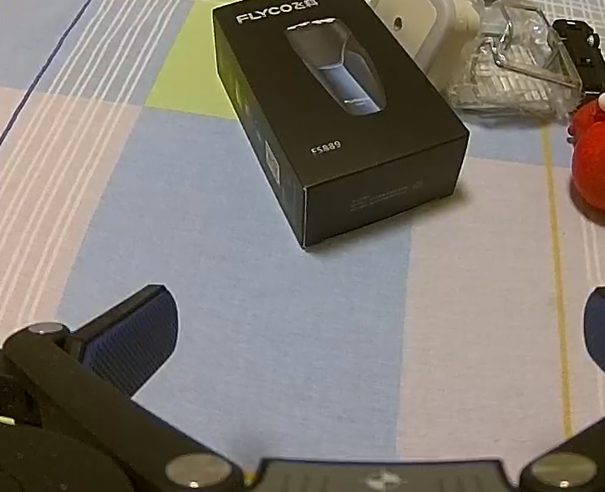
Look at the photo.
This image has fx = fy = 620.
**Pixel <598, 57> is how far from the camera? Answer in cm. Number only.**
32.9

**Farther one, pixel <95, 187> or pixel <322, 194>?**
pixel <95, 187>

**Is the separation between pixel <505, 287> and the camera under 20 centimetres?**
no

**Pixel <349, 17> to pixel <322, 194>, how far? Answer in cm. Number only.**
10.8

**Let me know the depth of pixel <590, 154>. Answer in cm. Number only.**
26.9

**Pixel <245, 200> — depth? Answer in cm. Number only.**
29.4

**What depth would a depth sensor at the camera report for pixel <349, 17>? Answer in cm. Number only.**
30.1

